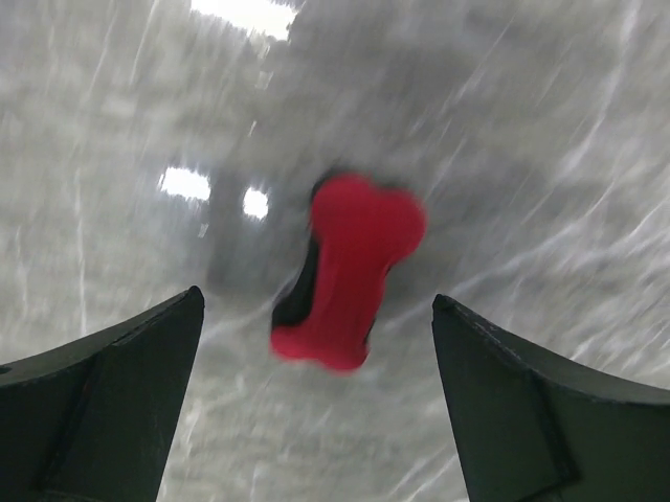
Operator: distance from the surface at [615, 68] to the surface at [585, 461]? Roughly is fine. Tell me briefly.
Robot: Estimated: 12 centimetres.
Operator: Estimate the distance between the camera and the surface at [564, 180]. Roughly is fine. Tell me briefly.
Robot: Roughly 14 centimetres from the viewpoint.
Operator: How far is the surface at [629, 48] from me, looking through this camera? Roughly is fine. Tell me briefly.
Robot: It's 12 centimetres away.
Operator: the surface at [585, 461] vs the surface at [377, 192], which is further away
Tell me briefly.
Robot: I'd go with the surface at [377, 192].
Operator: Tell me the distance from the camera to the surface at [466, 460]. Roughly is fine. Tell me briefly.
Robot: Looks like 11 centimetres.
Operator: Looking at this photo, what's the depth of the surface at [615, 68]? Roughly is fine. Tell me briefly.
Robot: 13 centimetres, roughly.
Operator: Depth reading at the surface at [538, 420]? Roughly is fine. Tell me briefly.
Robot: Roughly 7 centimetres.
